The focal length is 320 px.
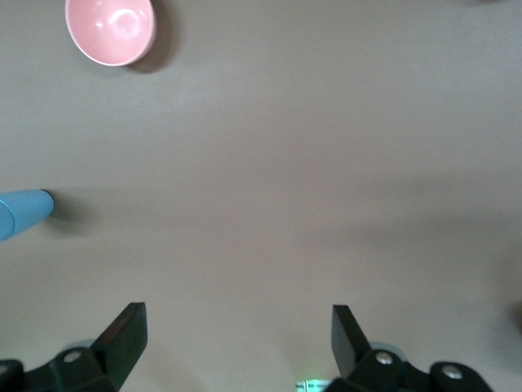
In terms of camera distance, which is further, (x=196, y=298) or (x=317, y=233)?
(x=196, y=298)

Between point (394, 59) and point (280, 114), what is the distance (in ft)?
0.66

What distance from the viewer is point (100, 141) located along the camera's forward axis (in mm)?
572

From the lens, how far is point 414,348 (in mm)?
623

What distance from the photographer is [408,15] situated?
0.48m

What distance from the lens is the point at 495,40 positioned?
0.48 m

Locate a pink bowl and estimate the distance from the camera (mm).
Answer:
(110, 28), 507 mm

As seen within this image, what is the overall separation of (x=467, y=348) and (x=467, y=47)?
552 millimetres

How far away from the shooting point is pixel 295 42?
1.651ft

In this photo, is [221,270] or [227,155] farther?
[221,270]

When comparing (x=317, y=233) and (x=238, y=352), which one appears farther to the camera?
(x=238, y=352)

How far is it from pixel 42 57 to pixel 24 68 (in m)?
0.04

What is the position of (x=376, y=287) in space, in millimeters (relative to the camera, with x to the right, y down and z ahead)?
(215, 170, 597)

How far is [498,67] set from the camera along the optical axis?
488 millimetres

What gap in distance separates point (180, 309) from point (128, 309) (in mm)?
549

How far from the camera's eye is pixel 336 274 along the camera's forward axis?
1.961 feet

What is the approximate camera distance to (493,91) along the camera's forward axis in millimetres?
497

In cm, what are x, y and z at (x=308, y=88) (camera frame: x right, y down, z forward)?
(7.4, -18.0, 51.9)
